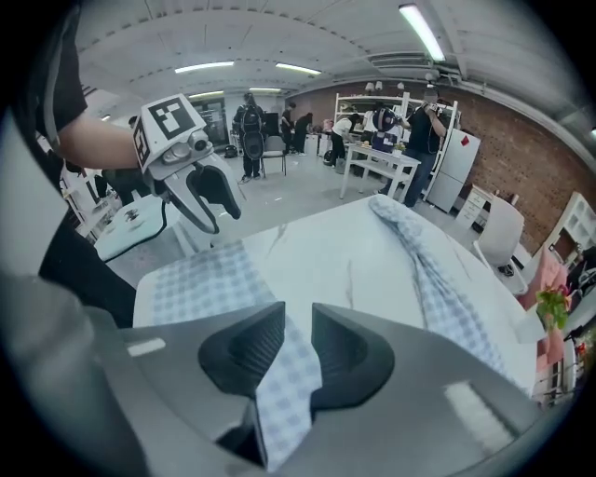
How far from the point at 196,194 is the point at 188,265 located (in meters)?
0.13

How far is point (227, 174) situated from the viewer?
0.639 ft

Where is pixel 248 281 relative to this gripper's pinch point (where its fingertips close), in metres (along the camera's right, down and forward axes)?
(-0.071, 0.018, 0.087)

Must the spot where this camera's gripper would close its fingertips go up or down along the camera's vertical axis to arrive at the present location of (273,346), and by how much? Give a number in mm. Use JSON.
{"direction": "down", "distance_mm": 31}

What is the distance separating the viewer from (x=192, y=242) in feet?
1.76

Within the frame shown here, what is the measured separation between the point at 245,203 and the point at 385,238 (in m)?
1.97

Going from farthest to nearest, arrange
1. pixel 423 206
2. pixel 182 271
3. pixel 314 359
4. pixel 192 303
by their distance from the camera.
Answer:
pixel 423 206 → pixel 182 271 → pixel 192 303 → pixel 314 359

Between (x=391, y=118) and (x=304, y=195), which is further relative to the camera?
(x=304, y=195)

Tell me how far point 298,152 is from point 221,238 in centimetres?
452.3

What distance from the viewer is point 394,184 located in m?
1.30

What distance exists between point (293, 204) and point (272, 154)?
140.8cm

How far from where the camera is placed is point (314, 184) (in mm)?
2475

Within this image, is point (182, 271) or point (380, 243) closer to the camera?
point (182, 271)

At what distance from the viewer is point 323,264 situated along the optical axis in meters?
0.23

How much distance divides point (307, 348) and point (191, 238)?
2.122ft

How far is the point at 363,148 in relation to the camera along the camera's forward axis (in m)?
1.43

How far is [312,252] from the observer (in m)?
0.24

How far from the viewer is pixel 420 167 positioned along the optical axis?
145.1 cm

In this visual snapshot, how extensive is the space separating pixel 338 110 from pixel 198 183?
185.54 inches

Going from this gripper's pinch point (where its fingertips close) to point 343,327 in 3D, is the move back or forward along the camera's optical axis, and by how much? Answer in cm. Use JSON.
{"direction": "back", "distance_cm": 3.9}

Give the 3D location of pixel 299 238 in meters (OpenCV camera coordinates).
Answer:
(-0.004, 0.008, 0.269)

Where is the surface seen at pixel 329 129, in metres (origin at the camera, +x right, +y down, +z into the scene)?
(0.904, -3.379, 3.929)

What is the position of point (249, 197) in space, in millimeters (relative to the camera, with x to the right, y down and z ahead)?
(-809, -567, 2064)

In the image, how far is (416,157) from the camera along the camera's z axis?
142.5 cm

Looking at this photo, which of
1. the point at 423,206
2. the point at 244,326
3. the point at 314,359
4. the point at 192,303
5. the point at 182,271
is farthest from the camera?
the point at 423,206

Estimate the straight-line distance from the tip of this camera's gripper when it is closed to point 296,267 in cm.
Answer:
11.1

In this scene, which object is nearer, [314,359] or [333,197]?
[314,359]
